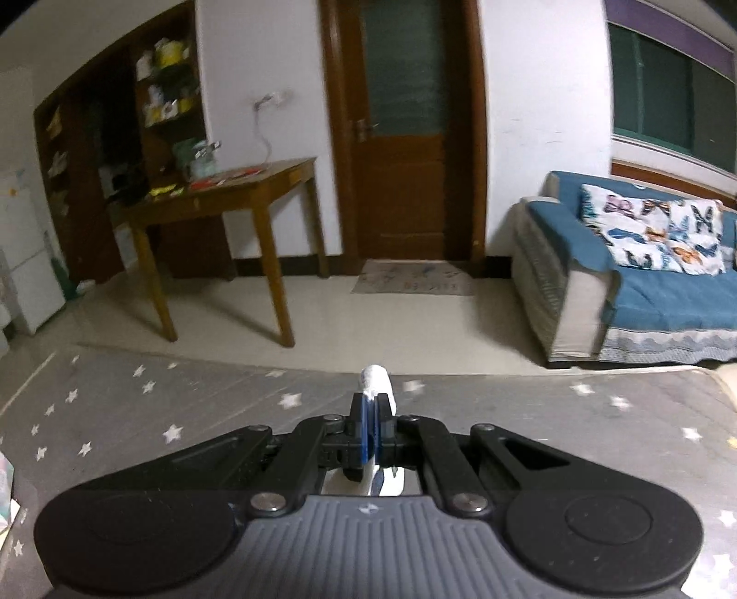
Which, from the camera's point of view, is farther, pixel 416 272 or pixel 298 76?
pixel 416 272

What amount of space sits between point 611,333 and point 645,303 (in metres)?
0.19

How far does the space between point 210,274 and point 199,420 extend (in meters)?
2.27

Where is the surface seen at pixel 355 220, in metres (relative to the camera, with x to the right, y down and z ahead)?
(-0.078, -0.615, 2.080)

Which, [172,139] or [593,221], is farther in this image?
[172,139]

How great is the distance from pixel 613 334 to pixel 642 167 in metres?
1.54

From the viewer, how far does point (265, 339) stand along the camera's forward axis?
1.66 metres

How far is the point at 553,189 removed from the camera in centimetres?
154.4

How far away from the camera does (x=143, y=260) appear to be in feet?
4.61

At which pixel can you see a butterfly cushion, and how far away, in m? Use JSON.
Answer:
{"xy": [645, 257], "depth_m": 1.251}

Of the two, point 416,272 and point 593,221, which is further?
point 416,272

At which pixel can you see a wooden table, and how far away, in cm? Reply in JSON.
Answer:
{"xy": [220, 198], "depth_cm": 120.6}

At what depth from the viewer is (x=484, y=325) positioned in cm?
159.5

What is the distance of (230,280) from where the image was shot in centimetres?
228.9

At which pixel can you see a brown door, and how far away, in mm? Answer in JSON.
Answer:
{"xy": [400, 134], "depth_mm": 1845}

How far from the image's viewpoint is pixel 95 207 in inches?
92.94

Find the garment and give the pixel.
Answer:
[374, 380]

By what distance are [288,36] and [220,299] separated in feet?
5.54

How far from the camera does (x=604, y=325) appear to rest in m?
1.08

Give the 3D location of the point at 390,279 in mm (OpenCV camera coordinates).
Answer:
(135, -239, 2075)

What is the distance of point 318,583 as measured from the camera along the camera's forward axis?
0.04 m
